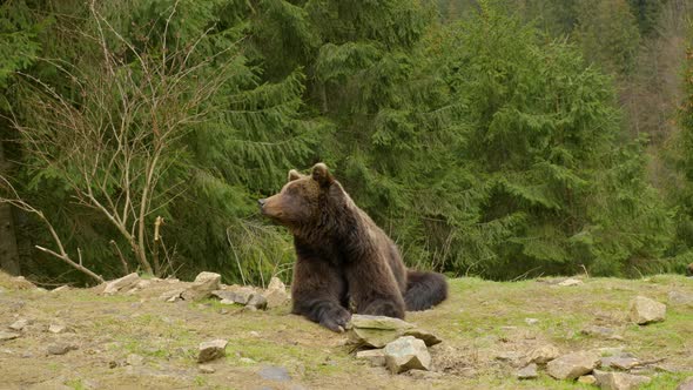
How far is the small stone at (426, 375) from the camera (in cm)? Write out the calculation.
Edge pixels: (404, 373), (443, 376)
Physical size ~ 22.7 cm
Size in pixels = sqrt((443 - 404)**2 + (376 - 373)**2) = 39 px
Focal length ~ 1500 px
Depth = focal length * physical size / size in pixels = 1500 * 22.7 / 39 = 873.1 cm
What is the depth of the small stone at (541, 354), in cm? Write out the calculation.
Edge pixels: (527, 360), (558, 349)
Physical size ~ 20.1 cm
Size in pixels = sqrt((558 - 527)**2 + (360 - 349)**2) = 33 px
Depth = focal length * physical size / size in pixels = 1500 * 20.1 / 33 = 913.6 cm
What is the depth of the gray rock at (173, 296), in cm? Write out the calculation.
Edge pixels: (159, 298), (184, 290)
Physical size ~ 22.7 cm
Size in pixels = sqrt((184 - 159)**2 + (298 - 290)**2) = 26 px
Depth = focal length * physical size / size in pixels = 1500 * 22.7 / 26 = 1309.6 cm
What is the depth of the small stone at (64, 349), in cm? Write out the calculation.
Edge pixels: (46, 351), (77, 346)
Physical size ~ 18.7 cm
Size in pixels = sqrt((77 - 46)**2 + (351 - 346)**2) = 31 px
Depth = focal length * physical size / size in pixels = 1500 * 18.7 / 31 = 904.8 cm
